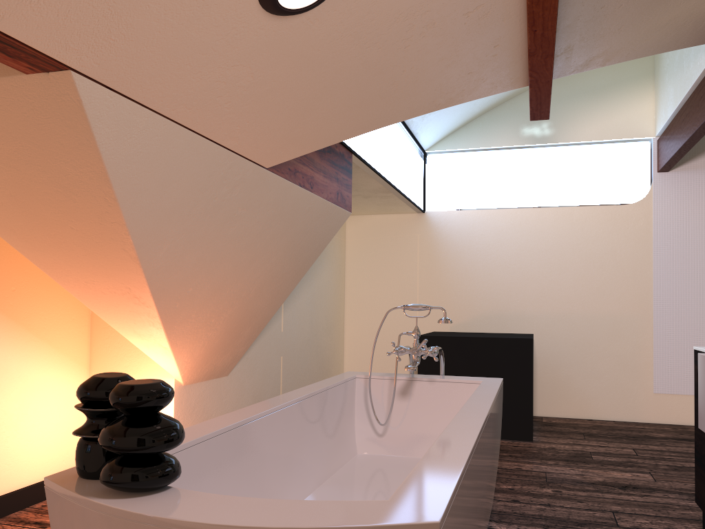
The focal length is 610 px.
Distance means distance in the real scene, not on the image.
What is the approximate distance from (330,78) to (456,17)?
1.56 ft

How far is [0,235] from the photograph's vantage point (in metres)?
2.17

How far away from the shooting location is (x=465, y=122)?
5835 mm

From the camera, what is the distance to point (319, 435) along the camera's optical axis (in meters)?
2.53

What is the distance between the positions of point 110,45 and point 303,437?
1.51 m

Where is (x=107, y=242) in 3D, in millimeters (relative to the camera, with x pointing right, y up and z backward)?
(-846, 159, -2102)

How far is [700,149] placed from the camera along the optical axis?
17.4 ft

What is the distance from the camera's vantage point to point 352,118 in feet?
7.97

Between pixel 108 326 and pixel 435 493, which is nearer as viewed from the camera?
pixel 435 493

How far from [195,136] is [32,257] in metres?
0.85

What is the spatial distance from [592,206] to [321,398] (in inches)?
155

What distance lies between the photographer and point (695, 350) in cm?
253

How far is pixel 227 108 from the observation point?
192 centimetres

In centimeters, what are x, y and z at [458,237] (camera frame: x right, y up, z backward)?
(101, 49, -585)

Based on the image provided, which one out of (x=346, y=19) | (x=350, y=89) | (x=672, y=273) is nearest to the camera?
(x=346, y=19)

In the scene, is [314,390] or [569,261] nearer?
[314,390]

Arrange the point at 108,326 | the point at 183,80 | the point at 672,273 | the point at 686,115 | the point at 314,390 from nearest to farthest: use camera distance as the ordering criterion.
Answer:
the point at 183,80, the point at 314,390, the point at 108,326, the point at 686,115, the point at 672,273

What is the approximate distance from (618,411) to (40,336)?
4.65 meters

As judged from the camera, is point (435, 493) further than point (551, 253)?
No

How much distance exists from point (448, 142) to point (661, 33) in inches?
119

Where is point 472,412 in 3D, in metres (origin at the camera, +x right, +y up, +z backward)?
(0.40, -0.41, -2.03)

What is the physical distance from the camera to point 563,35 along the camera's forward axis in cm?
256

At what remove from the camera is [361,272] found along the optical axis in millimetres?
6110
